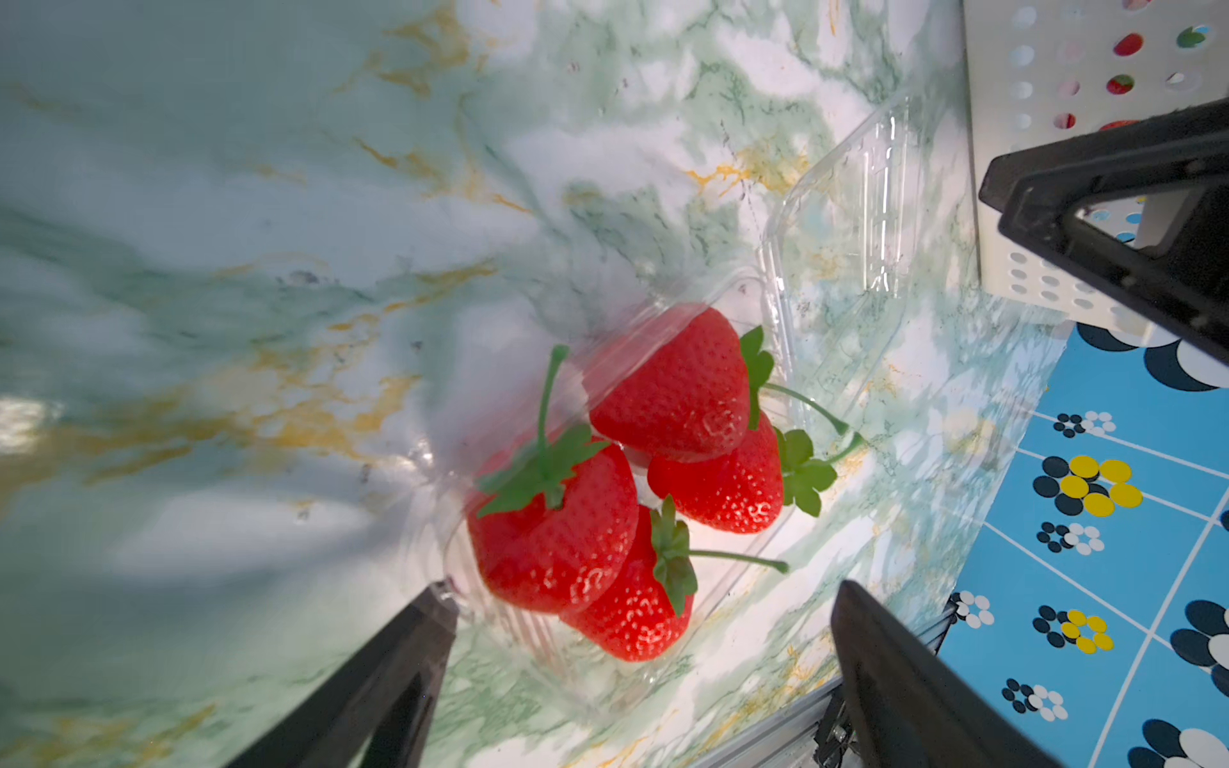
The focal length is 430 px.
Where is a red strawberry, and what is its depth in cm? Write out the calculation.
Location: (727, 491)
Endpoints: (677, 506), (781, 465)
Apparent size = √((781 − 677)² + (506 − 465)²) = 112 px
Actual size ≈ 3.5 cm
Depth = focal length × actual size / apparent size = 430 × 3.5 / 112 = 13.4 cm
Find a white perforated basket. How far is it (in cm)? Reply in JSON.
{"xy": [1043, 59], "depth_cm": 17.6}
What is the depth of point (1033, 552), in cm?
60.7
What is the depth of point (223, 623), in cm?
8.9
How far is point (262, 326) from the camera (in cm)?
7.9
